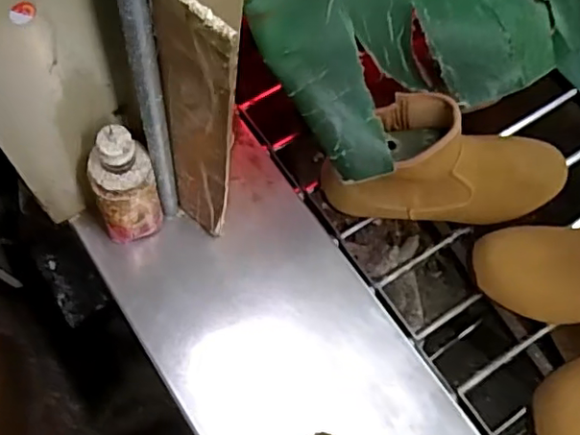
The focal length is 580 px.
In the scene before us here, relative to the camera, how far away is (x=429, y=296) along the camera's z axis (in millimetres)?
947

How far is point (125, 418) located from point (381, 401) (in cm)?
81.4

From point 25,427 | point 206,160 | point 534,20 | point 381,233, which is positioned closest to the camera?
point 206,160

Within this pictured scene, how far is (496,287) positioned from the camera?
2.164 feet

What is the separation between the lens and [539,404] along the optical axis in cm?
61.8

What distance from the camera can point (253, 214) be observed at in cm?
66.6

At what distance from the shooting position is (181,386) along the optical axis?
1.929 ft

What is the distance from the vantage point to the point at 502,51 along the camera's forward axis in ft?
2.082

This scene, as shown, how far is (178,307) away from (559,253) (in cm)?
40.3

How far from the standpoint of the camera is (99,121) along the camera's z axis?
1.690 ft

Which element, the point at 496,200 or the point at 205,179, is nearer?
the point at 205,179

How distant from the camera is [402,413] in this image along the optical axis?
623 millimetres

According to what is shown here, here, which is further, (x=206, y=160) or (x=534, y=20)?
(x=534, y=20)

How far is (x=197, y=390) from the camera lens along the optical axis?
59.3cm

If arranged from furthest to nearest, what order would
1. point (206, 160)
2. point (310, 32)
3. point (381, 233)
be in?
point (381, 233)
point (310, 32)
point (206, 160)

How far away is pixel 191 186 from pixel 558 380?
42.0cm

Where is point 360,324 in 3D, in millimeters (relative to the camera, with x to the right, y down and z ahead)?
(73, 115, 644)

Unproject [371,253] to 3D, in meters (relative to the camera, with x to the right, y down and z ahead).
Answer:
(0.122, 0.054, 0.924)

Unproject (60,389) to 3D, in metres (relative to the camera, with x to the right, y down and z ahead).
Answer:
(-0.493, 0.368, 1.205)

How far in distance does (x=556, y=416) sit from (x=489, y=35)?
390 millimetres

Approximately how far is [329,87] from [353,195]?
0.144 m

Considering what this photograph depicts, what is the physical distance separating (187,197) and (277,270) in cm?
12.8

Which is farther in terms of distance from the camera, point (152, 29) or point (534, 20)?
point (534, 20)
